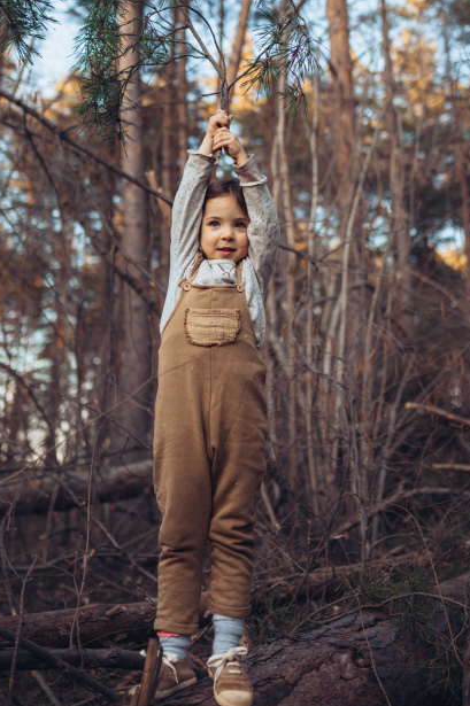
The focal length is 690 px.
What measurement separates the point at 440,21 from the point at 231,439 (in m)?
13.9

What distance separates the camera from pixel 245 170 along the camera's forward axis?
8.15ft

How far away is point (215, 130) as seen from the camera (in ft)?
8.18

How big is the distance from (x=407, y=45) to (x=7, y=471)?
12.5 meters

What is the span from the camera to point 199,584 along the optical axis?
92.0 inches

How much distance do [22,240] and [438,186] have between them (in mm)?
11022

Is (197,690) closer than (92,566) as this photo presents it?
Yes

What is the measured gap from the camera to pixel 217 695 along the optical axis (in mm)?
2105

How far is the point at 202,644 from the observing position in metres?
3.58

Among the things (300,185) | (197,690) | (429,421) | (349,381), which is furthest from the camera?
(300,185)

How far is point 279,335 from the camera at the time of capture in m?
5.22

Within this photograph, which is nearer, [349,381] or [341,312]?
[349,381]

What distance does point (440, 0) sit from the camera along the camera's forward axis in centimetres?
1277

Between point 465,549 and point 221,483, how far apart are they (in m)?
1.92

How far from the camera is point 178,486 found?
2291mm

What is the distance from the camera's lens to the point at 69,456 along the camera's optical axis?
5.11m

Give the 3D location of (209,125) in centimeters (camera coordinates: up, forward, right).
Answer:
(85, 253, -9)

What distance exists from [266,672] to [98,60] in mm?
2296

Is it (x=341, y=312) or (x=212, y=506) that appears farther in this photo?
(x=341, y=312)

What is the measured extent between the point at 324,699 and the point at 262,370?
1078mm

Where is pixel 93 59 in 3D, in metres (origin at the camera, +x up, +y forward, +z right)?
(1.14, 2.57, -0.55)

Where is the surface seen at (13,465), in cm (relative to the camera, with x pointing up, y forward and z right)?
(-76, 465, -150)

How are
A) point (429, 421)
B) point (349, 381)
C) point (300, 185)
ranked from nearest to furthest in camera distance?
point (349, 381) < point (429, 421) < point (300, 185)
